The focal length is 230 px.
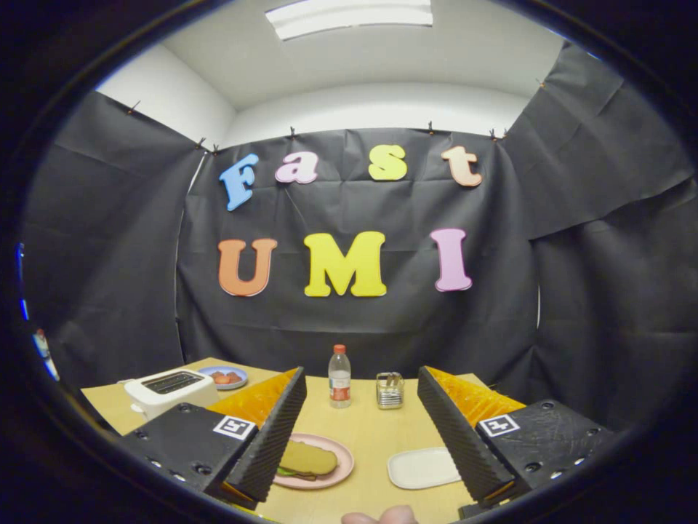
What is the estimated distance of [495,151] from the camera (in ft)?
3.12

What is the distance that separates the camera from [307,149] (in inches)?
44.63

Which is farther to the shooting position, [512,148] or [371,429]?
[512,148]

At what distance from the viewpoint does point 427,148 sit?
1.05 metres

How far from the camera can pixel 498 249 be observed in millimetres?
903

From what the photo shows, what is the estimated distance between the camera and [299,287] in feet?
3.36

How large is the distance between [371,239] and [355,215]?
153 mm

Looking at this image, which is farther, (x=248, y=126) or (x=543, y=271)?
(x=248, y=126)

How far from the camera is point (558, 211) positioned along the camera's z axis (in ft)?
2.08

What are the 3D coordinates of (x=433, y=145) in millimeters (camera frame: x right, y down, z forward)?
(439, -722, 1054)

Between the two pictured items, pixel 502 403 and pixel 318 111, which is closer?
pixel 502 403

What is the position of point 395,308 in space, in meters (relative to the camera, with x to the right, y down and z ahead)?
(0.196, 0.224, 0.960)

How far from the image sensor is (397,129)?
1082 mm

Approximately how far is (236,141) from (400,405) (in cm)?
189.5

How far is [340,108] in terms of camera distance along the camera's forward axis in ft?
4.02

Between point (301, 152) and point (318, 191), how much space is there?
31.5 centimetres

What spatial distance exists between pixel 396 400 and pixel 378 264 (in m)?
0.64

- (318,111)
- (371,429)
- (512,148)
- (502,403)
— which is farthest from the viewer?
(318,111)

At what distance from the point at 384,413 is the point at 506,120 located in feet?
6.29

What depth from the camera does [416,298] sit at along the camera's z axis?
95.2 cm

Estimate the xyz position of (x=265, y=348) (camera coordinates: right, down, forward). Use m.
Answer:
(-0.396, 0.454, 0.965)

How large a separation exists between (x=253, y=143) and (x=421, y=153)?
983 millimetres

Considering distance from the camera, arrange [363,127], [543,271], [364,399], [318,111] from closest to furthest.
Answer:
[364,399]
[543,271]
[363,127]
[318,111]
